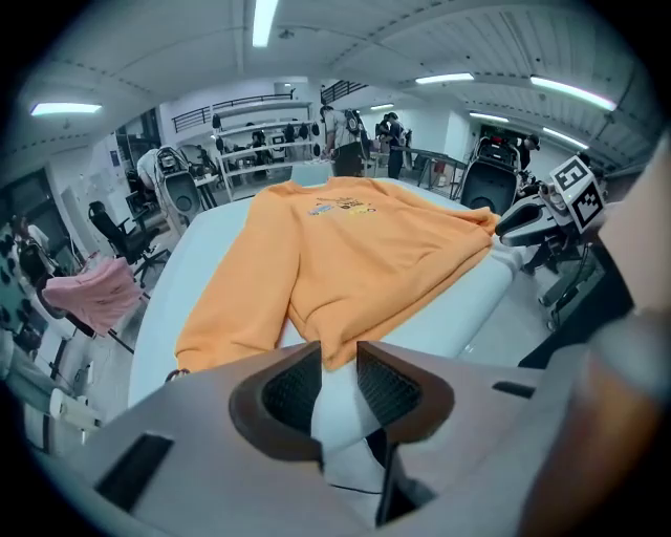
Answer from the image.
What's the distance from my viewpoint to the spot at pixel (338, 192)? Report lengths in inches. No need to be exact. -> About 18 in
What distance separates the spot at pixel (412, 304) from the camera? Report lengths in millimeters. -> About 165 mm
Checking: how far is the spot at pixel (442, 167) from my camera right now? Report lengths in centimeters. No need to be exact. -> About 384 cm
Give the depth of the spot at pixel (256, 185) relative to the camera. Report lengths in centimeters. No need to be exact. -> About 328 cm
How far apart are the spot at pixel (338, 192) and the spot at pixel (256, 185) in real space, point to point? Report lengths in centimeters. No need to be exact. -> About 383 cm
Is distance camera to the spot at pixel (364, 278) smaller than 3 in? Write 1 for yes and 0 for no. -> 0
